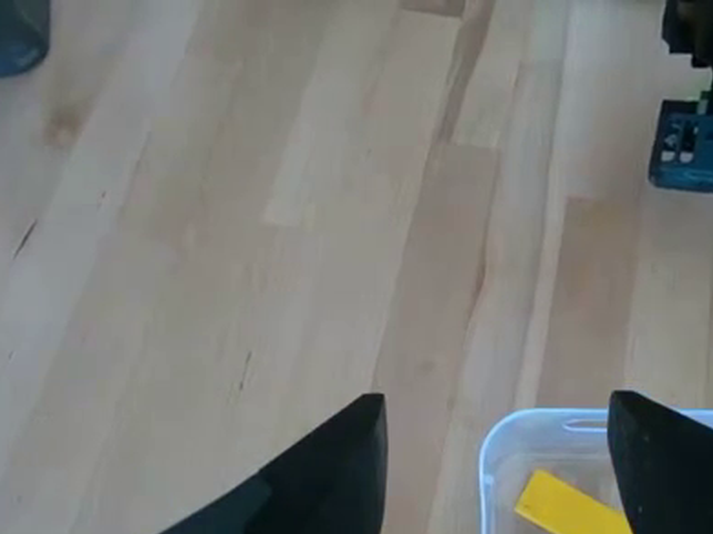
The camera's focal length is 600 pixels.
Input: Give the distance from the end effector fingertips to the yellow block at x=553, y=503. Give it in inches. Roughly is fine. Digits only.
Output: 9
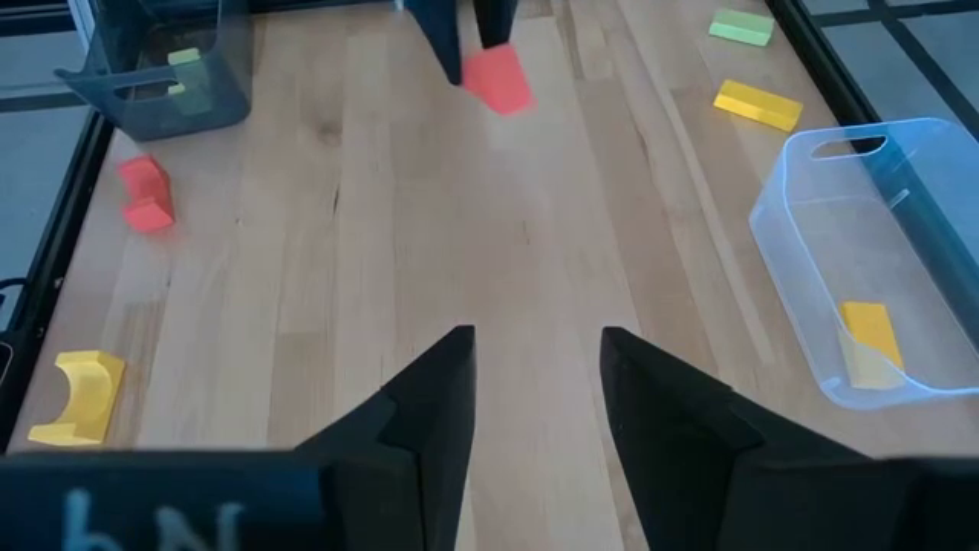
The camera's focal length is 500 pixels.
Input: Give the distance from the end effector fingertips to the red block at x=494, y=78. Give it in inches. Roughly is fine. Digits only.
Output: 10
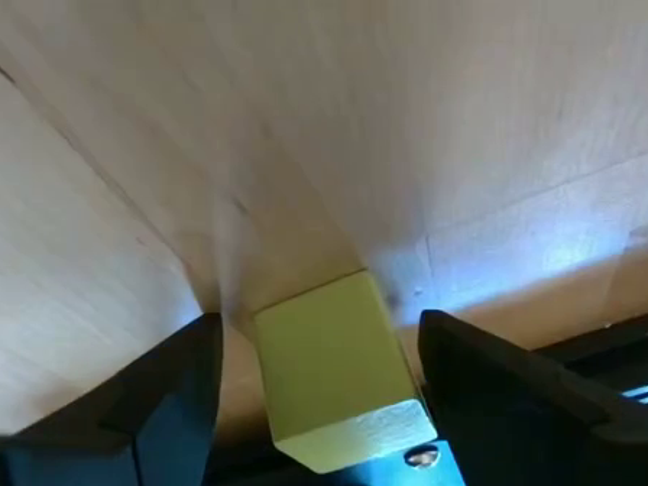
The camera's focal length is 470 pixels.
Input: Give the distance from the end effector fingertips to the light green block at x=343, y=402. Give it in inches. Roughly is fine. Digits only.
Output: 1
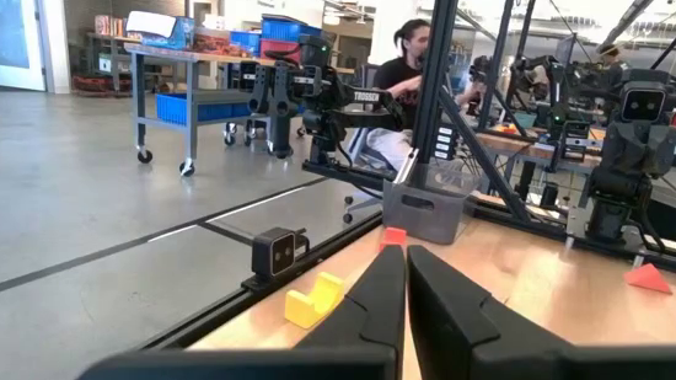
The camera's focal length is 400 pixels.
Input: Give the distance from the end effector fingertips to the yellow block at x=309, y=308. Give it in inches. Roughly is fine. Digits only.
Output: 12
